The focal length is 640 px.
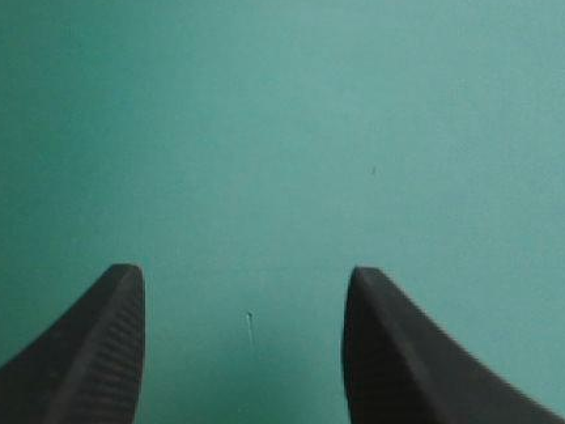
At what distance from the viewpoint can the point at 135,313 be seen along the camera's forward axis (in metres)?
0.111

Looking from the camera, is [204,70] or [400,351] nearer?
[400,351]

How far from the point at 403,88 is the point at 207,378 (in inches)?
6.50

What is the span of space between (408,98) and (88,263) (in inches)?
6.79

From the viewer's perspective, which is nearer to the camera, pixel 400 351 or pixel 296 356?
pixel 400 351

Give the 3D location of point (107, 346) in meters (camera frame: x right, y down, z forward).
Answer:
(-0.025, 0.019, 0.094)

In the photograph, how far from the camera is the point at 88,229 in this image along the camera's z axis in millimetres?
299

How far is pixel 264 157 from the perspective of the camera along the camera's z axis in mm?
309

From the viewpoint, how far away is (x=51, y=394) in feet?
0.255

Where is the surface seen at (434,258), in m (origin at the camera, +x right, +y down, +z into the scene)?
(0.068, 0.020, 0.302)

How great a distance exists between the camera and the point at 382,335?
3.90 inches

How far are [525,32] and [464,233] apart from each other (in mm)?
111

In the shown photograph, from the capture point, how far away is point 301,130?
1.028ft

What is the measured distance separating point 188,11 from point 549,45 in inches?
7.23

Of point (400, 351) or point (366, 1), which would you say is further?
point (366, 1)

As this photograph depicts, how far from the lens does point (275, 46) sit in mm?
323

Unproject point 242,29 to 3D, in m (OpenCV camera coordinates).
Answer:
(-0.020, -0.094, 0.325)

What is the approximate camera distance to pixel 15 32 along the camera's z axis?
0.322 m

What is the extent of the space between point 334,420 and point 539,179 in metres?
0.145

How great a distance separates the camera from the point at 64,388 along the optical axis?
0.079 meters
